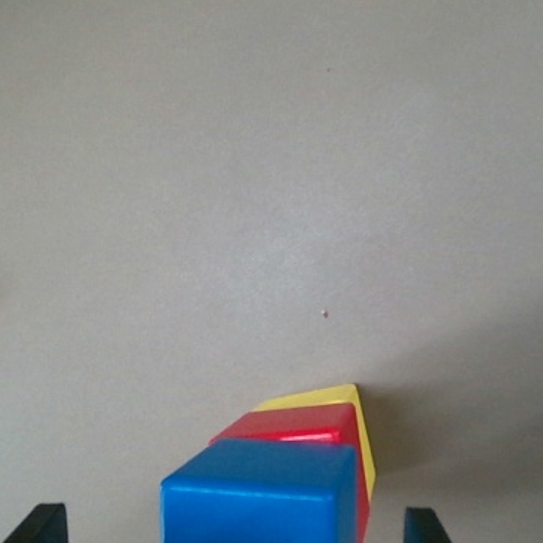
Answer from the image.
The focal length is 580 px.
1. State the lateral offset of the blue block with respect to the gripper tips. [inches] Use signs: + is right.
0.2
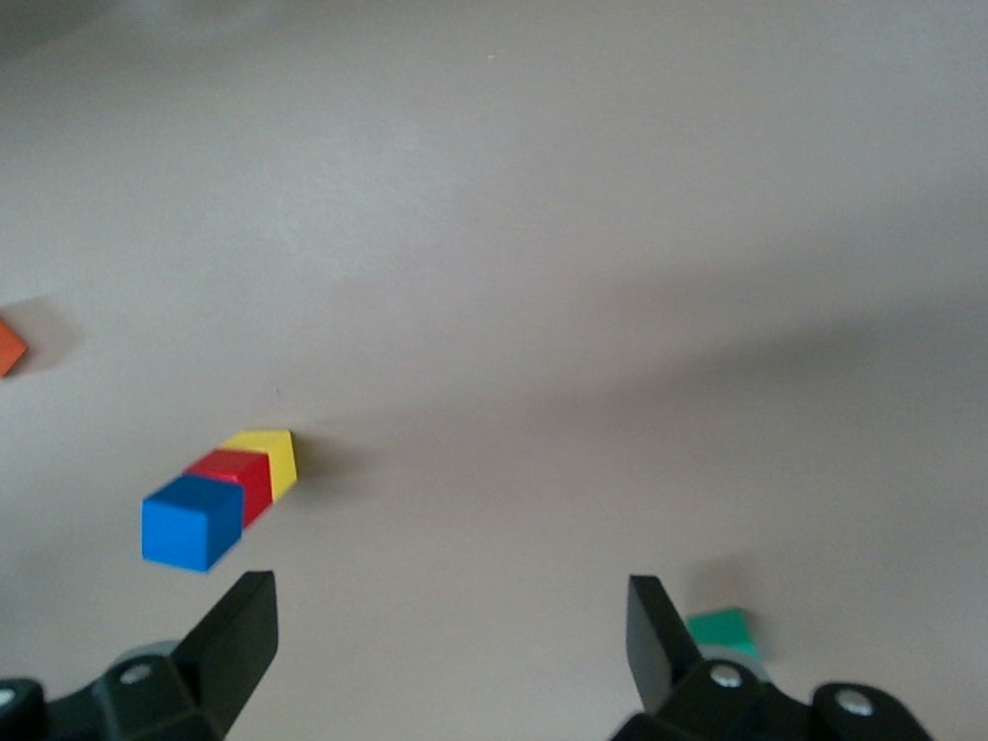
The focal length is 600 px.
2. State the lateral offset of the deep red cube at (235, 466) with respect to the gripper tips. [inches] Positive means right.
-7.6
